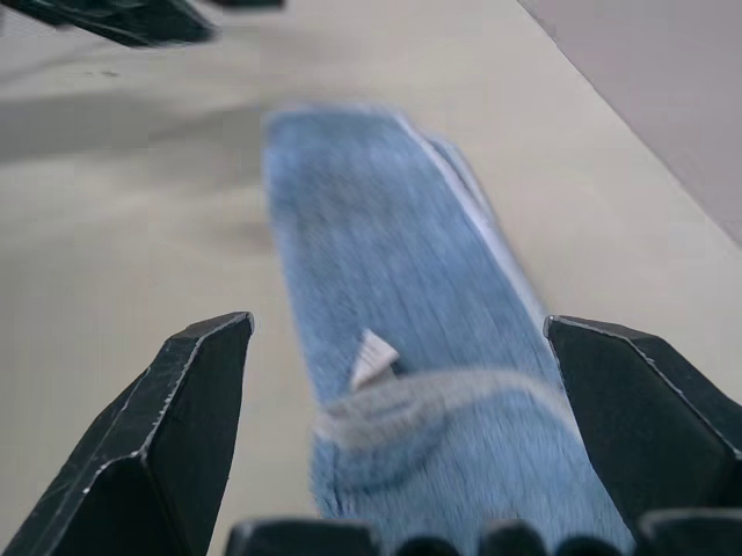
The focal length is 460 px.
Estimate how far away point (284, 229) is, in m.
0.23
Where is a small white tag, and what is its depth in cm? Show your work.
Pixel: (375, 359)
Edges: (355, 358), (391, 369)
Span in pixels = sqrt((391 - 355)^2 + (369 - 358)^2) = 38 px
True span: about 1.5 cm
Depth = focal length * true span / span in pixels = 460 * 1.5 / 38 = 18.2 cm
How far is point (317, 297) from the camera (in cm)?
20.9
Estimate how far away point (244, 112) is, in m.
0.28
